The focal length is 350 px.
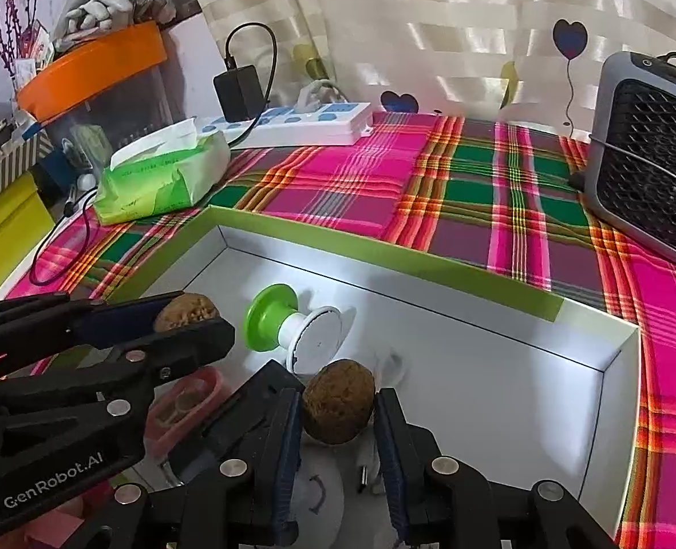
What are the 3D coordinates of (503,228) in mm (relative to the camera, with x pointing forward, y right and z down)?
(211, 108, -32)

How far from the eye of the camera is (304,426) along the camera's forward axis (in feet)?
0.35

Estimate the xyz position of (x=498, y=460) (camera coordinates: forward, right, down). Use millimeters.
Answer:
(110, 62, 69)

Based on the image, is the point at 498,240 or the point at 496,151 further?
the point at 496,151

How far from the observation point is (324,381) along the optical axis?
11.0 cm

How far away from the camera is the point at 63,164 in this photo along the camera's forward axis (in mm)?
440

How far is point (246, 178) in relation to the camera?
312mm

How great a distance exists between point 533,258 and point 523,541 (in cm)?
16.8

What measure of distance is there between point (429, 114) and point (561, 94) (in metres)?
0.16

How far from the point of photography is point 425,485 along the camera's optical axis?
7.0 centimetres

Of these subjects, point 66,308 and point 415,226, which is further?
point 415,226

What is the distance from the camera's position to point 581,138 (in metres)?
0.31

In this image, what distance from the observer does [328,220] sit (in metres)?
0.24

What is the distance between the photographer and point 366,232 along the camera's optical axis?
225 mm

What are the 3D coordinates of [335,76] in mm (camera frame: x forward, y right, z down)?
(391, -3, -249)

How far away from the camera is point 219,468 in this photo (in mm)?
72

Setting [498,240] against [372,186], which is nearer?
[498,240]

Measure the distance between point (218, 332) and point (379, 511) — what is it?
0.306 feet

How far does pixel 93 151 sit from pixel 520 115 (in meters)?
0.57

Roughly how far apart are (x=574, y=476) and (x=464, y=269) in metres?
0.10

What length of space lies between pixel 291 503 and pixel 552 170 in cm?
31.7

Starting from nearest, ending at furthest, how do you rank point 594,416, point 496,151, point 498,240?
point 594,416
point 498,240
point 496,151

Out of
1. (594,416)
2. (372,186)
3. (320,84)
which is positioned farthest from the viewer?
(320,84)
